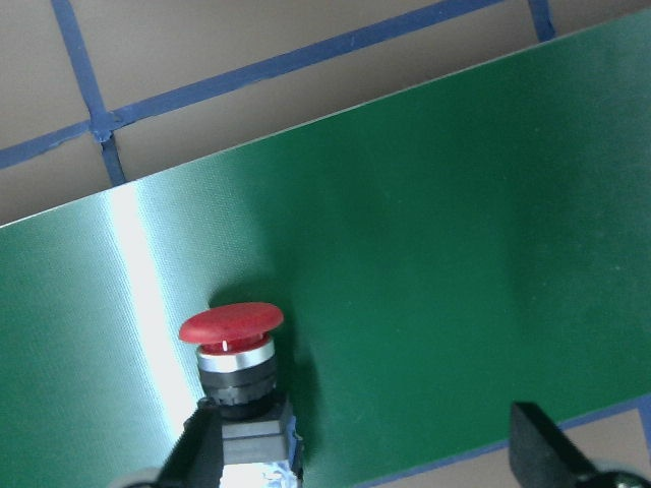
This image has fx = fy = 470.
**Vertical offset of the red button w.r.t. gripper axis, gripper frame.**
up 2.6 cm

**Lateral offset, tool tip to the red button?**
left 4.6 cm

